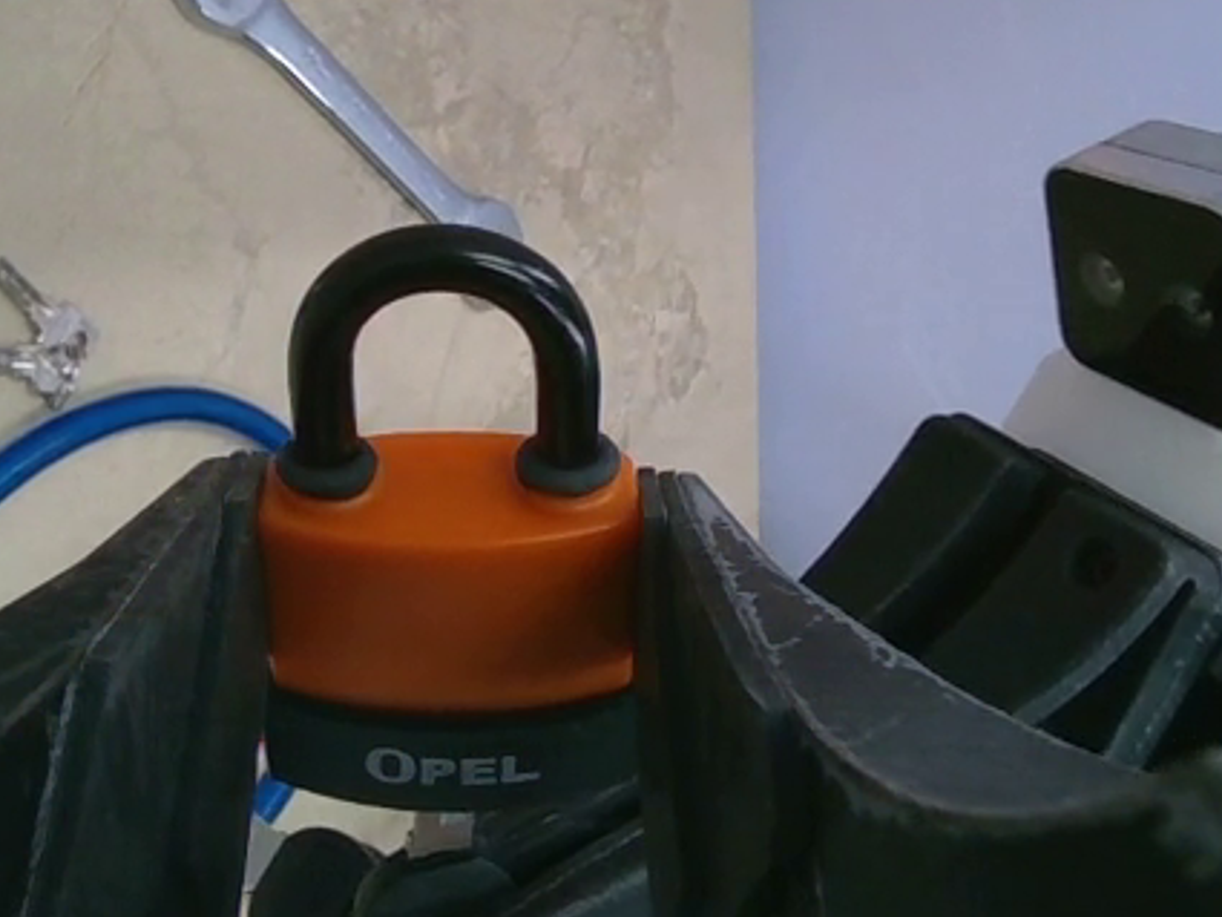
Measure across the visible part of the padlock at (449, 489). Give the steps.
Physical size ≈ 6.0 cm
Endpoints: (449, 228), (449, 809)
Apparent size = 809 - 228 = 581 px
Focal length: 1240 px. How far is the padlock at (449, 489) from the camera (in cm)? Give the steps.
Distance from the camera = focal length * physical size / apparent size = 1240 * 6.0 / 581 = 12.8 cm
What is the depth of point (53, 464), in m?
0.376
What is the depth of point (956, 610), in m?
0.194
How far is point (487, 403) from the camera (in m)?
0.559
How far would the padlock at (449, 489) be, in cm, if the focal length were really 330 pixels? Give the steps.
Distance from the camera = focal length * physical size / apparent size = 330 * 6.0 / 581 = 3.4 cm
